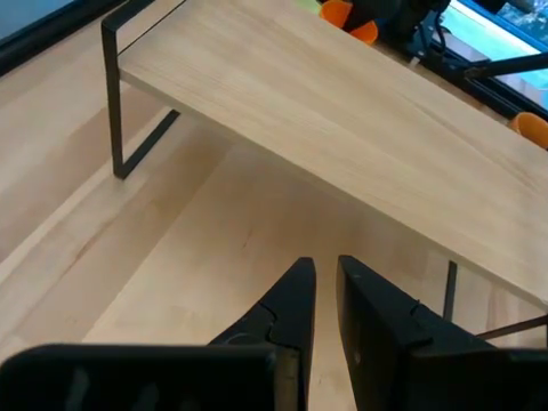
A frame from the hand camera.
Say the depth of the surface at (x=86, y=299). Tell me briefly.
Around 32 cm.
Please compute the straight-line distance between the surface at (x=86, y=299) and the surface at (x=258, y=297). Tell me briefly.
15 cm
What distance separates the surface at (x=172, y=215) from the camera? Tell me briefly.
I'd estimate 39 cm.
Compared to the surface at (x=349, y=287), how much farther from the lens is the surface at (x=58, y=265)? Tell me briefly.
Depth difference is 24 cm.
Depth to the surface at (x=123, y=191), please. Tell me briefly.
It's roughly 38 cm from the lens.
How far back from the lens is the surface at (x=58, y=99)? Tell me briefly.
It's roughly 41 cm from the lens.
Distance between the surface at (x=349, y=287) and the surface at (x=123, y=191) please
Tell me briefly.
34 cm or so.
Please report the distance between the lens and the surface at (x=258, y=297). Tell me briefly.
37 cm from the camera.
